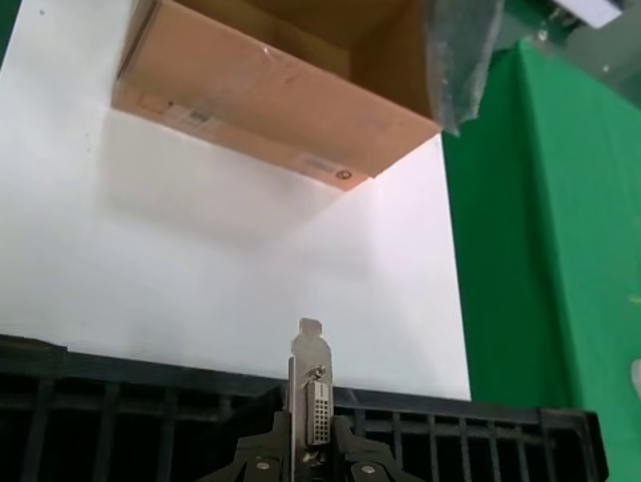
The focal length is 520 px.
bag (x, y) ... <460, 9>
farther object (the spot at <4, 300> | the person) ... Person not found.
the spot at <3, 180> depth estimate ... 0.443m.
